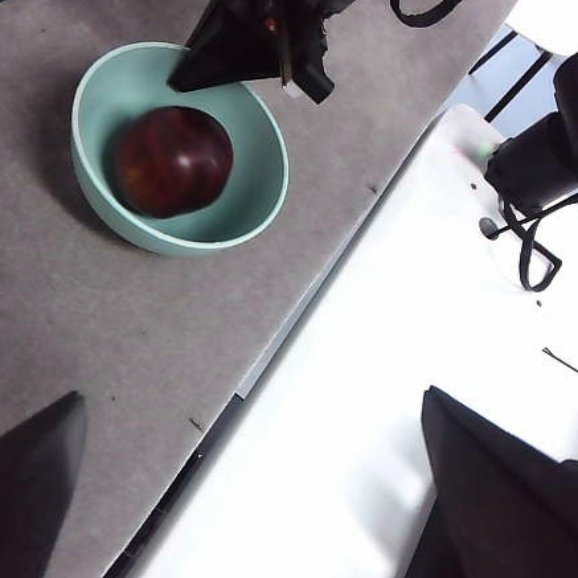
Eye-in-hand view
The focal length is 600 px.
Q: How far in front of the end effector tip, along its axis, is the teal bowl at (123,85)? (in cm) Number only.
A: 25.0
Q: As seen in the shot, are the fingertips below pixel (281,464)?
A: no
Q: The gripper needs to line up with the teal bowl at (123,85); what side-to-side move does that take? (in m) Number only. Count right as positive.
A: -0.076
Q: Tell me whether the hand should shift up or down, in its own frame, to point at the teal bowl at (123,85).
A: up
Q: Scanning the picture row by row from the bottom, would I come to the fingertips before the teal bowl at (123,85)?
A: yes
